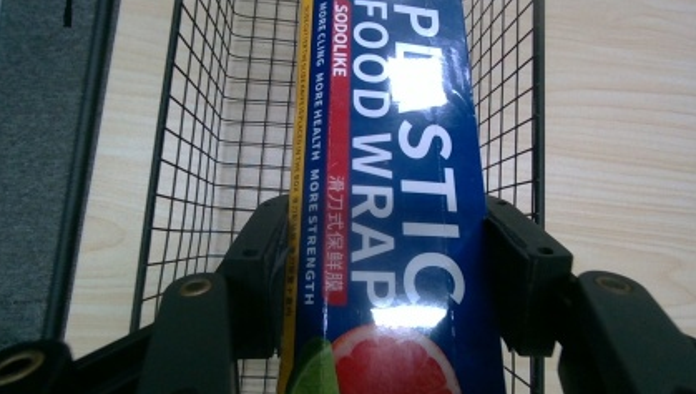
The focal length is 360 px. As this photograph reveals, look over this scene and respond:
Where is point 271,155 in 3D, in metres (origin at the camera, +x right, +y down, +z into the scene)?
(-0.045, -0.024, 0.212)

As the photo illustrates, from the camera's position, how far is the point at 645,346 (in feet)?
0.170

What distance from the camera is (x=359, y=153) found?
0.264 ft

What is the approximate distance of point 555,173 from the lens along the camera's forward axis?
228 mm

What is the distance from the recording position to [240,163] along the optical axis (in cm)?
21.0

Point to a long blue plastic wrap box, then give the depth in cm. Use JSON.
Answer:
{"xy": [394, 205], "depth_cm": 7.8}

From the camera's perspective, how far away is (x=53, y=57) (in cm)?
88.7

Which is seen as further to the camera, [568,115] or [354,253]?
[568,115]

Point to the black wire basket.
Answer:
(201, 123)

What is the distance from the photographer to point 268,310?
7.1 cm

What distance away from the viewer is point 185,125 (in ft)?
0.688

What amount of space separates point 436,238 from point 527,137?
0.184 m

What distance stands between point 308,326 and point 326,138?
4.0cm

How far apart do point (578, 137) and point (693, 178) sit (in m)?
0.083

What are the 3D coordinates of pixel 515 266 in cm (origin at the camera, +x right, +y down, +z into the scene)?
(3.4, 1.4, 7.3)

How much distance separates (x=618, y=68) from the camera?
0.240m

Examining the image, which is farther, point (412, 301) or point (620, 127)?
point (620, 127)

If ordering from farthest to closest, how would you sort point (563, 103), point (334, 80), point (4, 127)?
point (4, 127) → point (563, 103) → point (334, 80)
